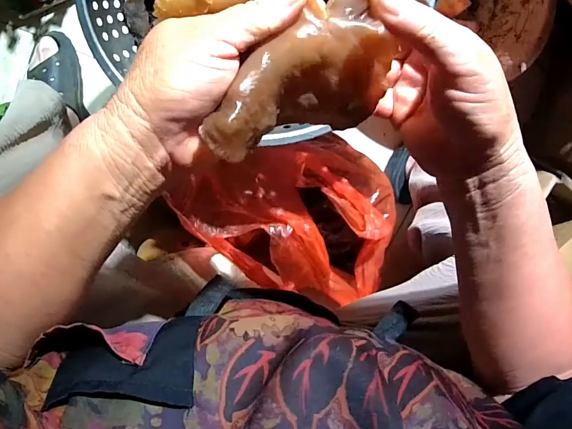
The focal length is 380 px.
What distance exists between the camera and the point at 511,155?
7.07 inches

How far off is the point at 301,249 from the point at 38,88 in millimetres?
422

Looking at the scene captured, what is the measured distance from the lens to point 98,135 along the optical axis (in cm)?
17.0

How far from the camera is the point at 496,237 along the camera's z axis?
0.670 ft

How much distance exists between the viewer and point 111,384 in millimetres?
172

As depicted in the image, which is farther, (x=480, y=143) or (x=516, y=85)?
(x=516, y=85)

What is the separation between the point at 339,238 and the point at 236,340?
41.6cm

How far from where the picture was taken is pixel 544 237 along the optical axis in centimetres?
19.7

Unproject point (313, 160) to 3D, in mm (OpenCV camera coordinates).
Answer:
(35, -68, 472)

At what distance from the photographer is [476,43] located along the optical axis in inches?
6.78

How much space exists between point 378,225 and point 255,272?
177 mm

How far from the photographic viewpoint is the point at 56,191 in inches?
6.62

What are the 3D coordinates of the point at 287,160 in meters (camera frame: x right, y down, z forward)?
(0.002, -0.070, 0.494)

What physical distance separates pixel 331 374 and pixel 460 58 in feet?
0.565

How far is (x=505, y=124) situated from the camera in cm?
17.1

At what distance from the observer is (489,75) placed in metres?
0.160

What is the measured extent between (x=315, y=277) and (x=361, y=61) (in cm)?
37.2

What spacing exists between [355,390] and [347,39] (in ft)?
0.601

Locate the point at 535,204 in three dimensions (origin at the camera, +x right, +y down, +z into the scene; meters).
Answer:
(0.147, -0.001, 0.190)
